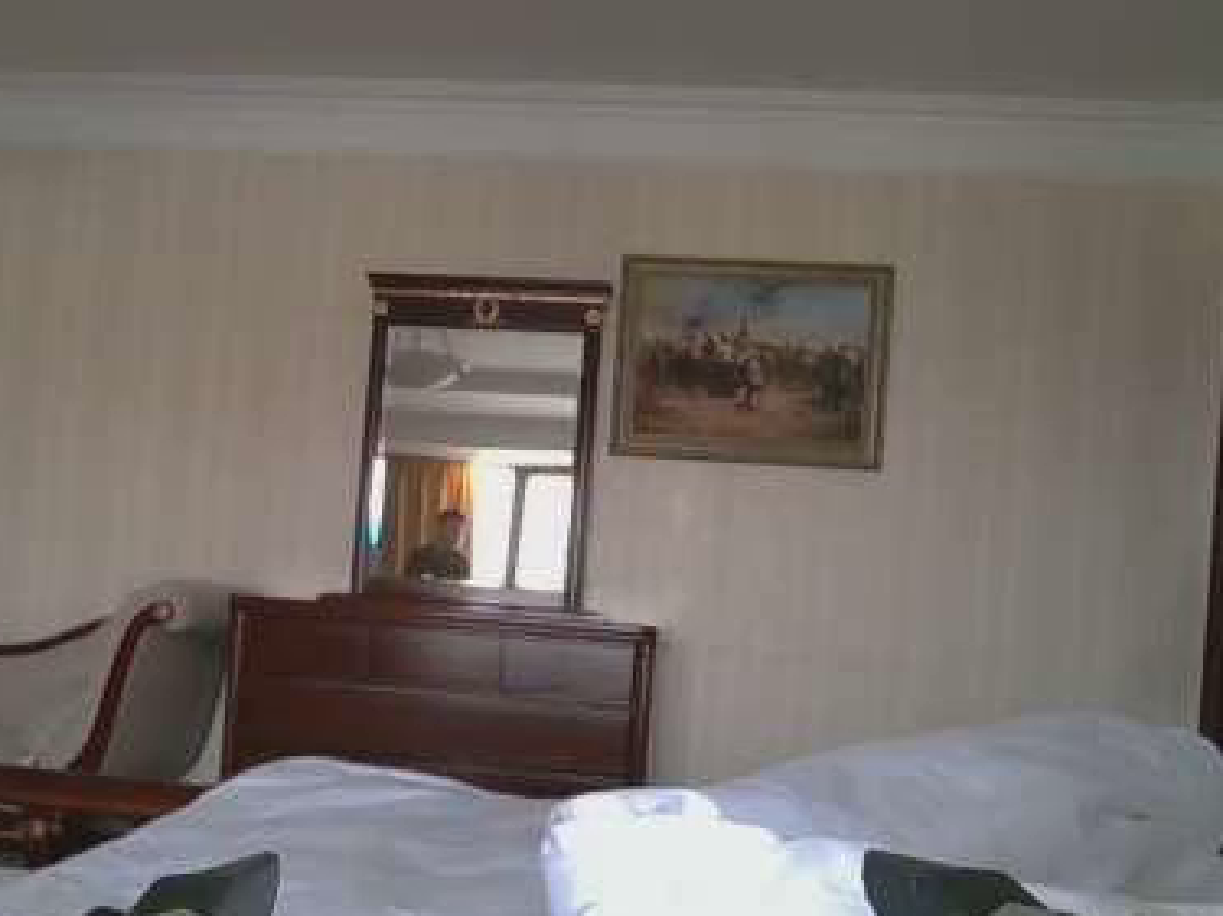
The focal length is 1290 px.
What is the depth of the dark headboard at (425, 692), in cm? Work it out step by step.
Physical size ≈ 109.0 cm
Opposite edges: (231, 680), (648, 707)
Size in the image = √((648 - 231)² + (707 - 680)²) = 418 px
Depth = focal length · physical size / size in the image = 1290 · 109.0 / 418 = 336.4 cm
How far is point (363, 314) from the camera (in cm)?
381.2
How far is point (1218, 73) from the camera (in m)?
3.323
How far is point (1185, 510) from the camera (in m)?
3.491
